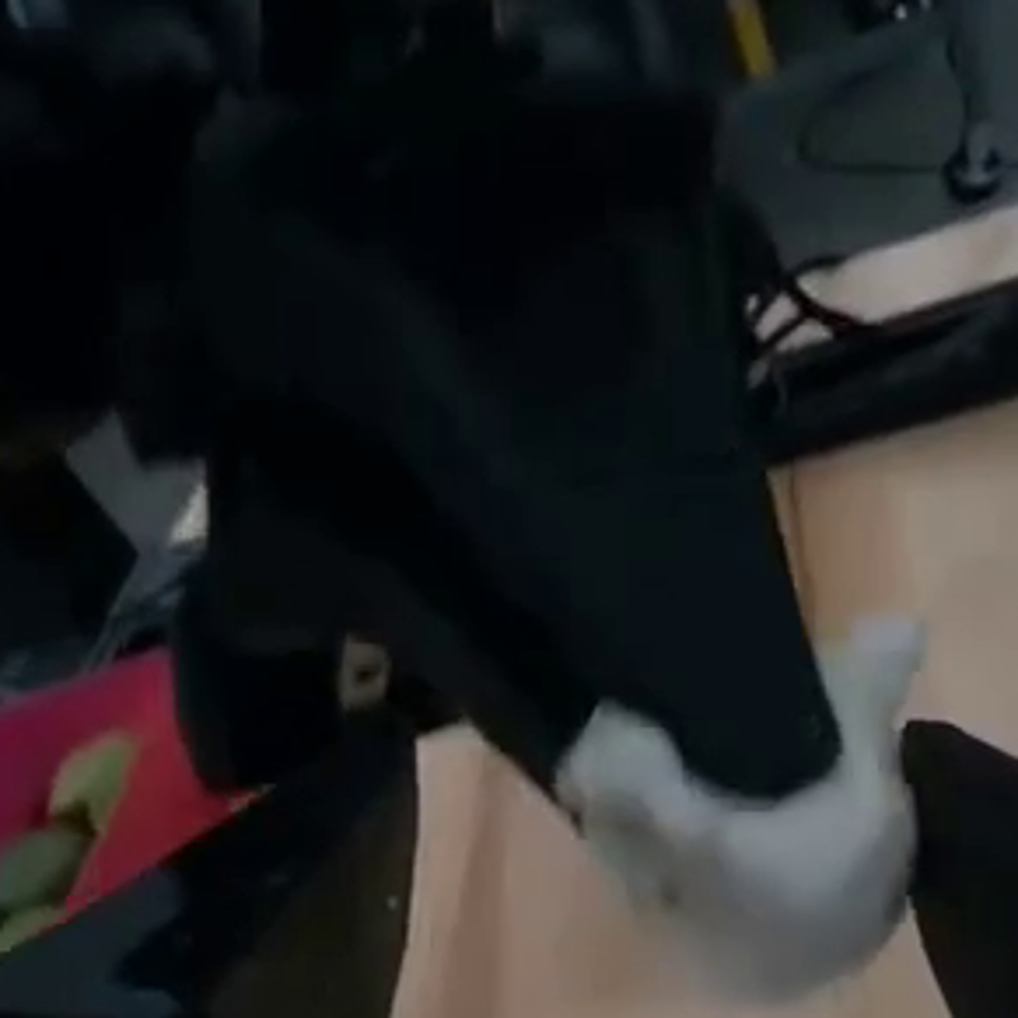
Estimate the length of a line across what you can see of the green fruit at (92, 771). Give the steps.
True size ≈ 4.3 cm
Opposite edges: (75, 820), (106, 735)
Size in pixels = sqrt((106 - 75)^2 + (820 - 735)^2) = 90 px
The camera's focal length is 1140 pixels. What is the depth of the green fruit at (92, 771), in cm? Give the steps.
Depth = focal length * true size / size in pixels = 1140 * 4.3 / 90 = 54.5 cm
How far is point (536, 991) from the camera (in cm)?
38.5
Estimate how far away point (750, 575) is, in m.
0.107
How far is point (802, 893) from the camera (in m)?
0.097
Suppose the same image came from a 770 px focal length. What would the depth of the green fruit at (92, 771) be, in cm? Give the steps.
Depth = focal length * true size / size in pixels = 770 * 4.3 / 90 = 36.8 cm
